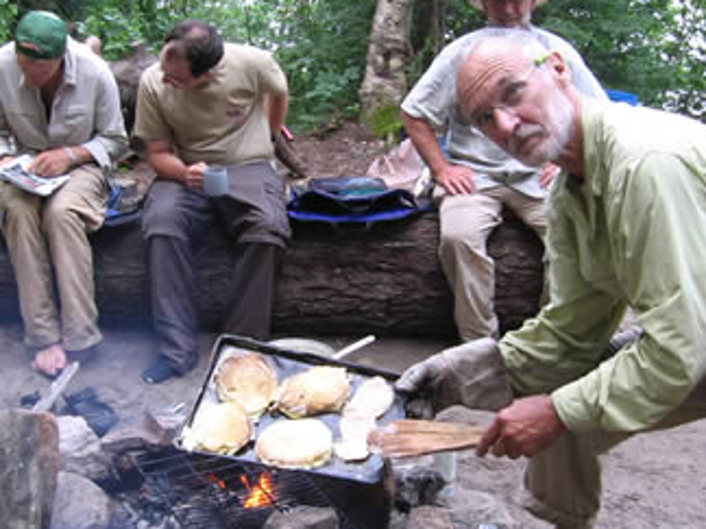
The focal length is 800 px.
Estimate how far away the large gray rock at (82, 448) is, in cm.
272.5
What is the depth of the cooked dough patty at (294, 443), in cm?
240.6
